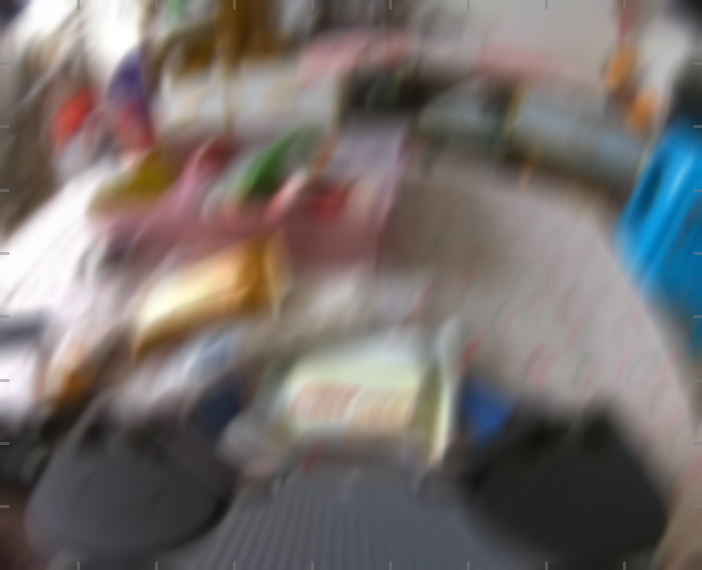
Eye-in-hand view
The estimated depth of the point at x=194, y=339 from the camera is 15.6cm.
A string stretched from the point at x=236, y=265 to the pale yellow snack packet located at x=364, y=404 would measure 9.2cm.
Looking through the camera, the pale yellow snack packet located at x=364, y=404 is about 12.5cm away.
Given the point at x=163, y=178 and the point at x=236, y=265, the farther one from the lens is the point at x=163, y=178.
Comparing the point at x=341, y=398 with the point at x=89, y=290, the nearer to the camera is the point at x=341, y=398.
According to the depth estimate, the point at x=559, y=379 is 14.6cm from the camera.
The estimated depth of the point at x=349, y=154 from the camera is 32.9cm.
